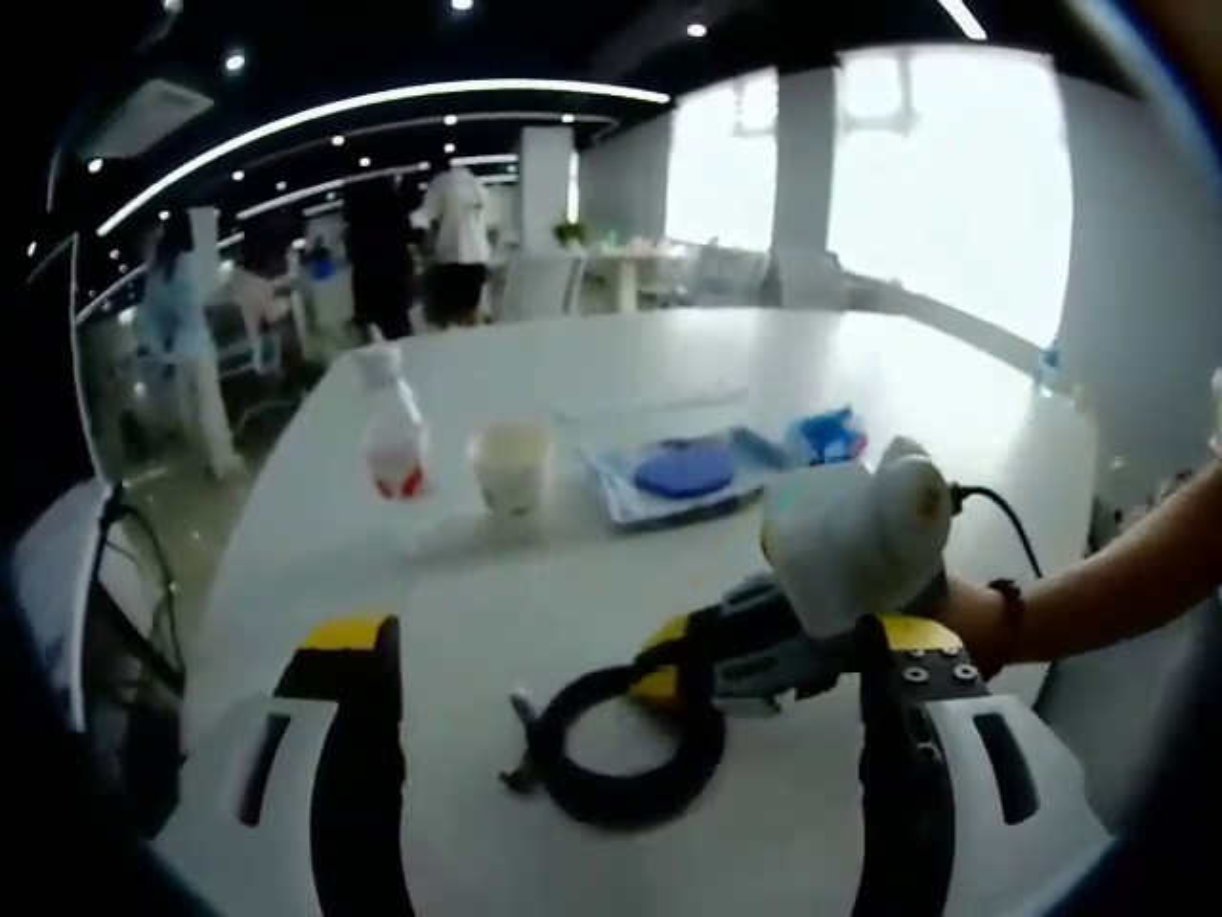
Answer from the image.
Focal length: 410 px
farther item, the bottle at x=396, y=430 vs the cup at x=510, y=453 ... the cup
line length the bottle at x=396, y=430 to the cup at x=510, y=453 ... 0.105m
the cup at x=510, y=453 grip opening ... 0.058m
